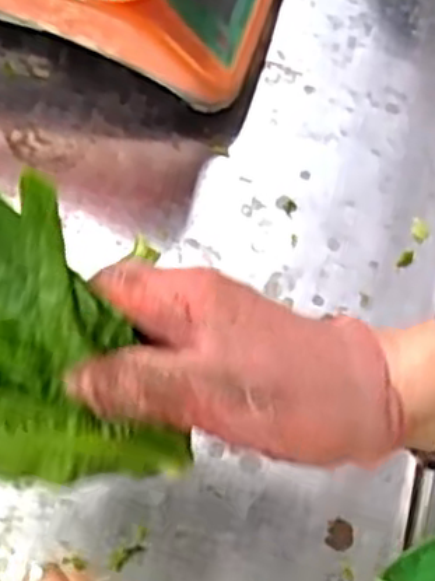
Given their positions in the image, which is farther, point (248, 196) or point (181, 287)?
point (248, 196)

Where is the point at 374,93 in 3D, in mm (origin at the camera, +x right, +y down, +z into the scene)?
(99, -126, 588)

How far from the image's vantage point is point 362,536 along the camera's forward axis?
476 mm

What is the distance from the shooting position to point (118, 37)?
0.511 m

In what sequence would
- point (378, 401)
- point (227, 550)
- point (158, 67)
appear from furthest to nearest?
1. point (158, 67)
2. point (227, 550)
3. point (378, 401)

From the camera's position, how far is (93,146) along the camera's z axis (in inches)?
22.21

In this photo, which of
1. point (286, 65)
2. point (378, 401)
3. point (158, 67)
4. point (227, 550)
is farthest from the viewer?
point (286, 65)

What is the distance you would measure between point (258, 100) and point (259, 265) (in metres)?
0.117

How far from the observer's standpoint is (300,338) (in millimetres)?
339

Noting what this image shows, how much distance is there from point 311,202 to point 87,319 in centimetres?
24.0

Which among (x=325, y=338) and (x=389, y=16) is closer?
(x=325, y=338)

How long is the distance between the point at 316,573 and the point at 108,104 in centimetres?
29.9

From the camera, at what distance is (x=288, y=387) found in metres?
0.327

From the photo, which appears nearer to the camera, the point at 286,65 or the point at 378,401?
the point at 378,401

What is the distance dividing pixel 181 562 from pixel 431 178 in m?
0.275

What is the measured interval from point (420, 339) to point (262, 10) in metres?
0.315

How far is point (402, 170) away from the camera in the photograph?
568 millimetres

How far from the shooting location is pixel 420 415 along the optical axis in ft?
1.118

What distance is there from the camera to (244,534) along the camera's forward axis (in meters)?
0.472

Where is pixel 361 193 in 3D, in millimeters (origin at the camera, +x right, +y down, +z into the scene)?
(86, -58, 557)

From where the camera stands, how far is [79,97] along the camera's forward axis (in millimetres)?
567

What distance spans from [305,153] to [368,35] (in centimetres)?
10.6

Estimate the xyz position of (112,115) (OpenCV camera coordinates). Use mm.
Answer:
(-66, -110, 565)
